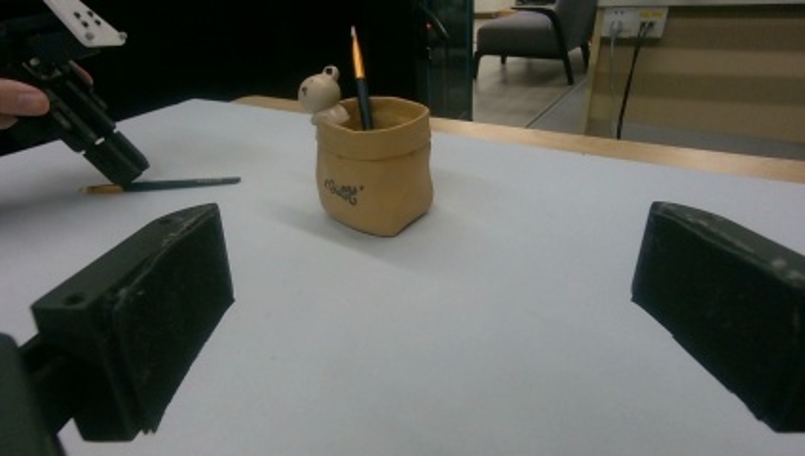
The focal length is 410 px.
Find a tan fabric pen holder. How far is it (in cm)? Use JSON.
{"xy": [374, 181], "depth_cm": 26.3}
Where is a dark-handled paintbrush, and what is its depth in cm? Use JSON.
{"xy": [173, 185], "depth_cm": 37.9}
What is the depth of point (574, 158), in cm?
37.1
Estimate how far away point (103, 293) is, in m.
0.06
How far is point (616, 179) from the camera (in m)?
0.33
